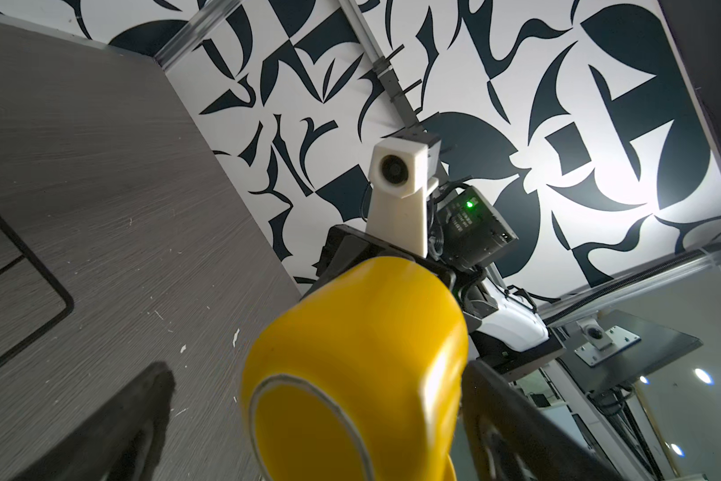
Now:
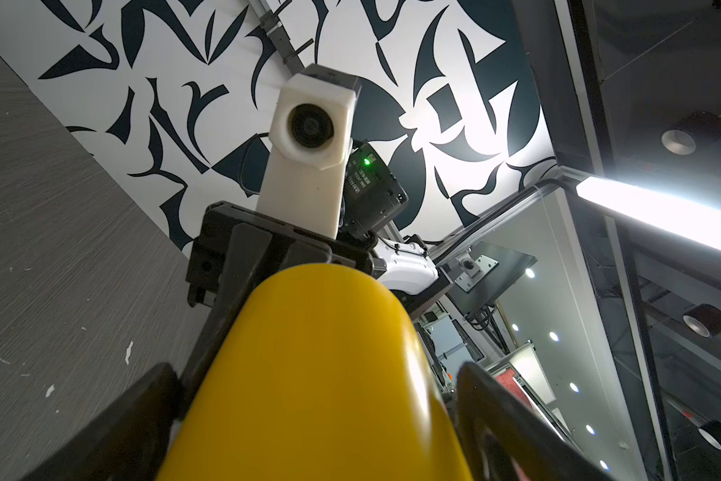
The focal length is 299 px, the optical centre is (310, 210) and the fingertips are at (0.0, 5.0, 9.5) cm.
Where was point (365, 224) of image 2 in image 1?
[469, 259]
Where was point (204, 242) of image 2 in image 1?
[328, 248]
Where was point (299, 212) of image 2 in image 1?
[394, 233]
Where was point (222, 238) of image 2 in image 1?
[336, 244]
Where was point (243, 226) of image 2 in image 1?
[350, 237]
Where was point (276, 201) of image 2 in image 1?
[378, 224]
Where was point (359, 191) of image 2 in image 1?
[462, 230]
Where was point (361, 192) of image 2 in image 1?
[463, 231]
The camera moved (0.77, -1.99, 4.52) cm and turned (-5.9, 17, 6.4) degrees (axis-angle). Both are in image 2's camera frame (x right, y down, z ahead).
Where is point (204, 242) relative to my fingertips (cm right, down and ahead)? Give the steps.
Same point in image 1: (328, 248)
Lens distortion: small
Corrected for the turn = (328, 248) rotated by (5.9, -17, -6.4) degrees = (241, 220)
Disparity in x = 241 - 204 = 37 px
Pixels from centre = 241 - 310 = -69 px
Depth = (focal length · move right - pixels from centre · move ahead) / disparity = (299 · 0.77 - (-69) · 4.52) / 37 = (230.23 - (-311.88)) / 37 = 542.11 / 37 = 14.7 cm
Right of the camera = (x - centre x) · depth / focal length = (204 - 310) · 14.7 / 299 = -5.2 cm
Down from the camera = (y - centre y) · depth / focal length = (242 - 210) · 14.7 / 299 = 1.6 cm
Offset = (right, down, depth) - fingertips = (-5.2, 1.6, 14.7) - (0.0, 5.0, 9.5) = (-5.2, -3.4, 5.2) cm
Between the fingers? no
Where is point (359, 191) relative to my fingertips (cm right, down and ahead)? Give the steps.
Same point in image 1: (462, 230)
Lens distortion: small
Corrected for the turn = (462, 230) rotated by (5.9, -17, -6.4) degrees = (362, 188)
Disparity in x = 362 - 359 = 3 px, too small to triangulate
Depth ≈ 22.9 cm
Right of the camera = (x - centre x) · depth / focal length = (359 - 310) · 22.9 / 299 = 3.8 cm
Down from the camera = (y - centre y) · depth / focal length = (191 - 210) · 22.9 / 299 = -1.5 cm
Offset = (right, down, depth) - fingertips = (3.8, -1.5, 22.9) - (0.0, 5.0, 9.5) = (3.8, -6.5, 13.4) cm
Between the fingers? no
